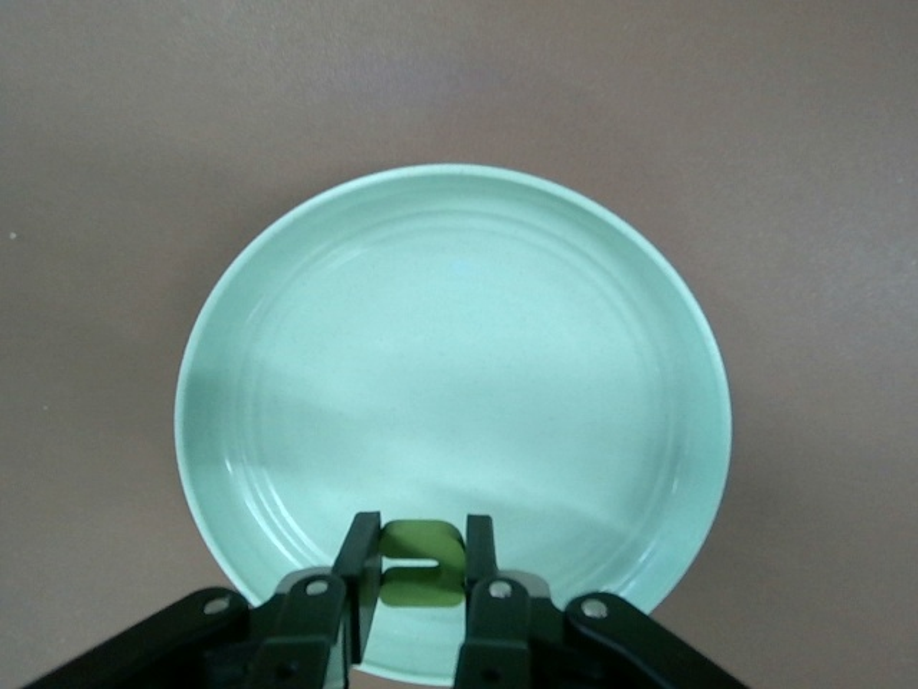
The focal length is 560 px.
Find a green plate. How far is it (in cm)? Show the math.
Pixel: (448, 343)
Edges: (180, 380), (727, 390)
Apparent size = √((727 − 180)² + (390 − 380)²) = 547 px
Physical size ≈ 18.9 cm
Distance = focal length × physical size / apparent size = 560 × 18.9 / 547 = 19.3 cm
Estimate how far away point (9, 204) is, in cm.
20.9
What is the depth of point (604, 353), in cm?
20.7
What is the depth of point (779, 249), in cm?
20.4
